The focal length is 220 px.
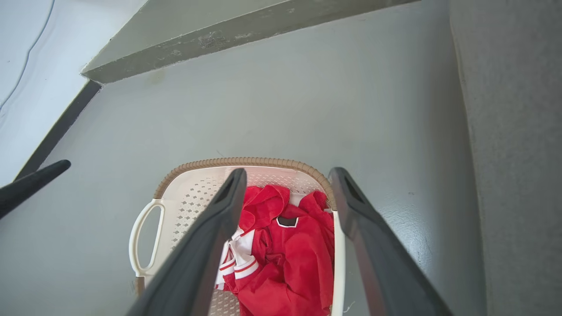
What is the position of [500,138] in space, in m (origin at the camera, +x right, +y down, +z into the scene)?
(0.174, -0.015, 0.163)

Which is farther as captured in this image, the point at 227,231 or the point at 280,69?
the point at 280,69

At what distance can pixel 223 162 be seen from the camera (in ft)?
0.947

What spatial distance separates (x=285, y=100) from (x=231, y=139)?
0.479ft

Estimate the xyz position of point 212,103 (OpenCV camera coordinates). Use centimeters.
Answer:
(-17.1, -13.5, 53.9)

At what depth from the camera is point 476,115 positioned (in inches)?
8.10

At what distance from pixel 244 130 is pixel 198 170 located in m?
0.182

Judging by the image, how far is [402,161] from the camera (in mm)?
331

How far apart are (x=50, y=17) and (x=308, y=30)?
78.1 centimetres

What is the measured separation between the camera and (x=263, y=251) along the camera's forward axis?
0.322 meters

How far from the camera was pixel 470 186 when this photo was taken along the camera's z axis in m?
0.287

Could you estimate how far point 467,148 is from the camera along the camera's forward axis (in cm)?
30.1

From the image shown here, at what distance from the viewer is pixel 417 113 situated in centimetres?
34.3

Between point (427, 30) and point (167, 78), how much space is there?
66.6 cm

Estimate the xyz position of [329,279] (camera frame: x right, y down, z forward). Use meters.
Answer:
(0.057, 0.143, 0.249)

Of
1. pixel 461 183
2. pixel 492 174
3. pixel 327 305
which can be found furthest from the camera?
pixel 461 183

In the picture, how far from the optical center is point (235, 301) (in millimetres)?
316

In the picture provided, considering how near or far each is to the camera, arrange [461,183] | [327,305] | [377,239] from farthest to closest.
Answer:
[461,183], [327,305], [377,239]

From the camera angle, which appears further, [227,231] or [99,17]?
[99,17]

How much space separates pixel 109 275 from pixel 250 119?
0.524 m

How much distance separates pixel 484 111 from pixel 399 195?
0.538 feet

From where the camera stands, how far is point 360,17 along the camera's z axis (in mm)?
438

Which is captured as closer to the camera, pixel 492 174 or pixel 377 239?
pixel 377 239
